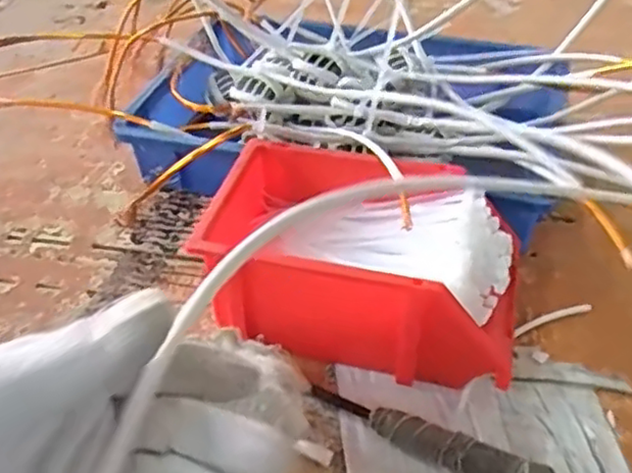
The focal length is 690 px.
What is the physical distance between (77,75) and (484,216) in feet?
2.133

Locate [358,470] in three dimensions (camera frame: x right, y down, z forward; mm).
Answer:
(31, 171, 501)

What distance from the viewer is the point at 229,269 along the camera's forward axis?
0.331 meters

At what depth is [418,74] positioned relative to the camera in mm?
744

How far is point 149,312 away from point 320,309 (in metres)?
0.313

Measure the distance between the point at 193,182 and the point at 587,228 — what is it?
41.4 centimetres

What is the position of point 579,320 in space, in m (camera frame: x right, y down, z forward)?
(0.230, 0.074, 0.614)

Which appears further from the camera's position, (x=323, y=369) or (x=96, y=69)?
(x=96, y=69)

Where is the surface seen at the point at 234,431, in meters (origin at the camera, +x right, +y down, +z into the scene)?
(-0.031, 0.075, 0.260)

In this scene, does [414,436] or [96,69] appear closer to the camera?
[414,436]

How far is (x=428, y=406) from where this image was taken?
543mm

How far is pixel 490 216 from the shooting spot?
1.892 ft

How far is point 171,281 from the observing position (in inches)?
25.73

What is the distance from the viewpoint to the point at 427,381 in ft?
1.819

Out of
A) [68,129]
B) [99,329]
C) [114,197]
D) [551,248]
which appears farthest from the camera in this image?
[68,129]

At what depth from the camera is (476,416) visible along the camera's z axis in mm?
536

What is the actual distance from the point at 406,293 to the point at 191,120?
38.5 cm

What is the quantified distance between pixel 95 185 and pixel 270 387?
1.431 ft

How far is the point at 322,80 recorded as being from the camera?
734 millimetres

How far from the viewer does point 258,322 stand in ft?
1.792

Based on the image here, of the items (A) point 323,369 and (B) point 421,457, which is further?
(A) point 323,369

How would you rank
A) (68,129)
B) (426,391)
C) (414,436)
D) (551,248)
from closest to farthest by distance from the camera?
(414,436) < (426,391) < (551,248) < (68,129)
